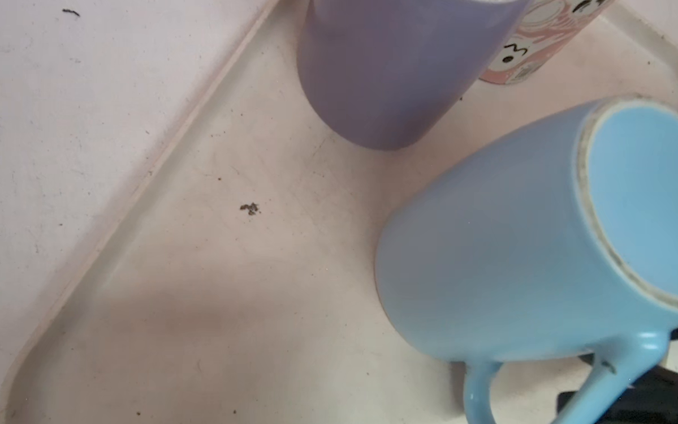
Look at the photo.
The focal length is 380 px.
<question>Estimate how far from the lens the point at <525, 393> is. Use cm.</question>
<answer>~19.2 centimetres</answer>
<question>How far into the scene is the point at <260, 258>, counting from the camera? Use cm.</question>
<answer>~17.4 centimetres</answer>
<question>What distance separates the point at <189, 73> from the camera? Use cm.</question>
<answer>~19.4 centimetres</answer>
<question>How far from the camera would you say the point at <509, 343> is? Use cm.</question>
<answer>~13.0 centimetres</answer>
